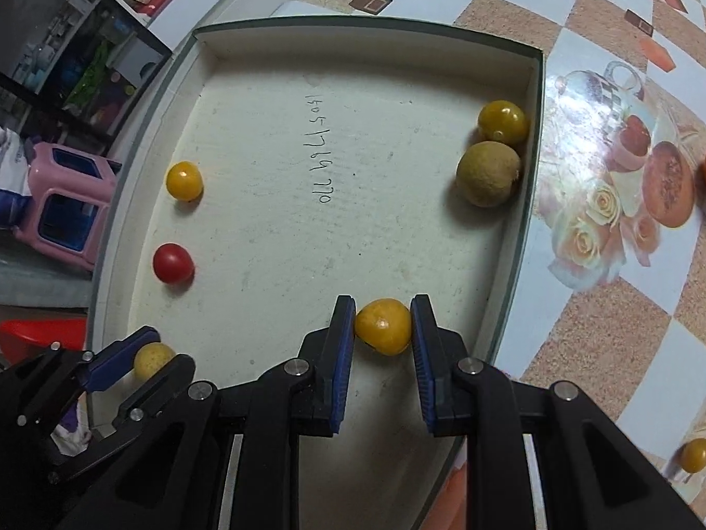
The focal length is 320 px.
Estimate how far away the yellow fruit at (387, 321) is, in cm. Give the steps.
True size ≈ 1.9 cm
Edges: (371, 346), (401, 302)
Size in pixels = √((401 - 371)² + (346 - 302)²) = 53 px
Depth = focal length · true size / size in pixels = 320 · 1.9 / 53 = 11.5 cm
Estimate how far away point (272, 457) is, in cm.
4.5
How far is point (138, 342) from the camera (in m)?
0.13
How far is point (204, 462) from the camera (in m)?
0.04
